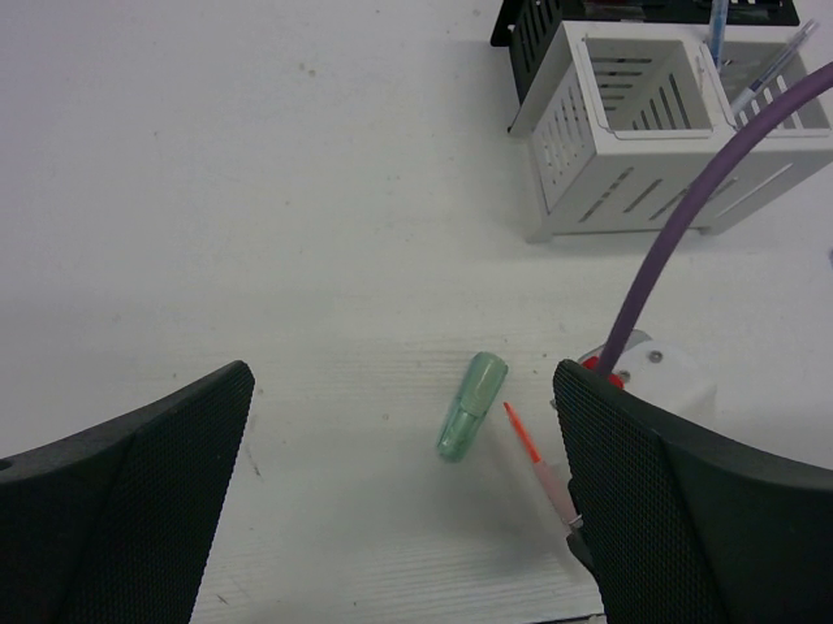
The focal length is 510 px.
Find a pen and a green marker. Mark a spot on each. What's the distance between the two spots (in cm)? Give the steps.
Pen: at (788, 52), depth ~ 35.9 cm
Green marker: at (484, 377), depth ~ 38.0 cm
Difference across the image ~ 31.8 cm
Depth difference = 38.0 - 35.9 = 2.1 cm
Distance = sqrt(difference across the image**2 + depth difference**2) = sqrt(31.8**2 + 2.1**2) = 31.9 cm
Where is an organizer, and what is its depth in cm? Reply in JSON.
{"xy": [622, 117], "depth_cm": 41.7}
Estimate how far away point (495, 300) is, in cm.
41.2
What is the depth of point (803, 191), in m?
0.491
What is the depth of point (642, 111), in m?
0.397
